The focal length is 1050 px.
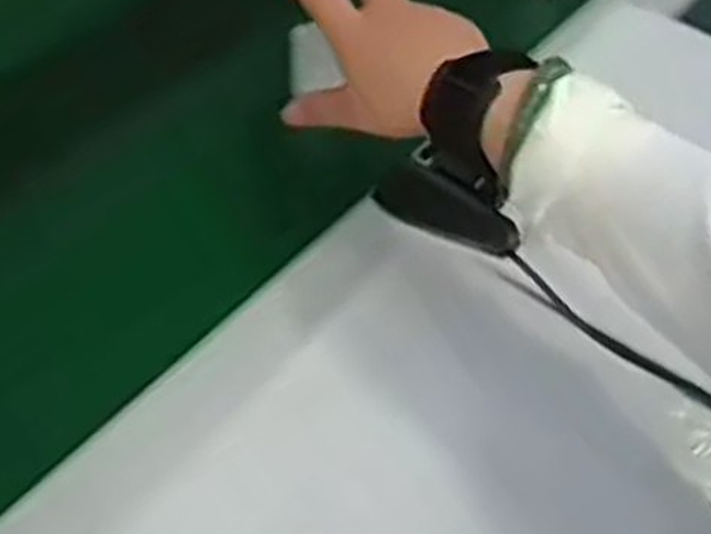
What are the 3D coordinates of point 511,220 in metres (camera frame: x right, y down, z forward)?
(0.071, -0.021, 0.475)

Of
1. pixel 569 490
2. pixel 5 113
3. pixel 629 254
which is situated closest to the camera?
pixel 629 254

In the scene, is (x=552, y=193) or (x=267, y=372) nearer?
(x=552, y=193)

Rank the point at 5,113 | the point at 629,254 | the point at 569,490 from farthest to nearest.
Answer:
the point at 5,113 > the point at 569,490 > the point at 629,254

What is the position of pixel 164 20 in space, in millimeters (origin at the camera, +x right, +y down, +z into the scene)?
(-150, -193, 812)

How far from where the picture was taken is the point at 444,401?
0.50 m

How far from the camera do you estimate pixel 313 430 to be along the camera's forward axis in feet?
1.65

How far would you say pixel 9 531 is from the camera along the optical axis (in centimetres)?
46.4

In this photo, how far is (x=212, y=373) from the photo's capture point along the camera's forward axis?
0.51 m

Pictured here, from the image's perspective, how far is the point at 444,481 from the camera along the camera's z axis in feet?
1.62

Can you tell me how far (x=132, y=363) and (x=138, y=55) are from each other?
250mm

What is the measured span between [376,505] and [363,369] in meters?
0.06

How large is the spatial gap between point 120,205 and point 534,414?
0.46 meters

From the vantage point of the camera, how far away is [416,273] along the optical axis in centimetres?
51.3

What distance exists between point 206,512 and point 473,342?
148mm

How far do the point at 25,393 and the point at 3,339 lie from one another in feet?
0.15

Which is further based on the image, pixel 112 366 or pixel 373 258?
pixel 112 366

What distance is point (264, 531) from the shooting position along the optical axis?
1.591 ft

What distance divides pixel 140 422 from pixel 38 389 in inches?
14.99

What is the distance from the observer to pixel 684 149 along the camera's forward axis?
0.43 metres

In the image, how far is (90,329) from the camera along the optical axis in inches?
33.74

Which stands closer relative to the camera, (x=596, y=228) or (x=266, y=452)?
(x=596, y=228)

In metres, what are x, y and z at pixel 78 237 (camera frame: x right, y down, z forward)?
(-0.223, -0.024, 0.847)
